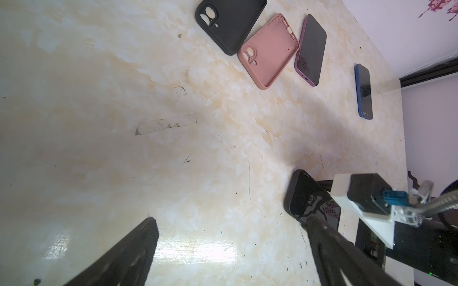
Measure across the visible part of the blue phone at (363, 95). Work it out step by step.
Actual size ≈ 15.0 cm
Endpoints: (361, 64), (365, 118)
Size in the image = sqrt((365 - 361)^2 + (118 - 64)^2) = 54 px
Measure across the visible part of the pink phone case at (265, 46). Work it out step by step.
Actual size ≈ 7.7 cm
Endpoints: (255, 34), (284, 67)
Size in the image = sqrt((284 - 255)^2 + (67 - 34)^2) = 44 px
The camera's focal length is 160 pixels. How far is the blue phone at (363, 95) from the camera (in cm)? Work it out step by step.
Distance = focal length * actual size / size in the image = 160 * 15.0 / 54 = 44.4 cm
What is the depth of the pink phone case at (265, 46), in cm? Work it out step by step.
Distance = focal length * actual size / size in the image = 160 * 7.7 / 44 = 28.0 cm
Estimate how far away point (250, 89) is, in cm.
25.5
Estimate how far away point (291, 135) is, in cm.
29.0
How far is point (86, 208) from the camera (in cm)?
14.2
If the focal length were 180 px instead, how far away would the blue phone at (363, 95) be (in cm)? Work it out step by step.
Distance = focal length * actual size / size in the image = 180 * 15.0 / 54 = 50.0 cm
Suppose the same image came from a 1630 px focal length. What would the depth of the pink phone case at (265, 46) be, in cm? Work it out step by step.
Distance = focal length * actual size / size in the image = 1630 * 7.7 / 44 = 285.2 cm
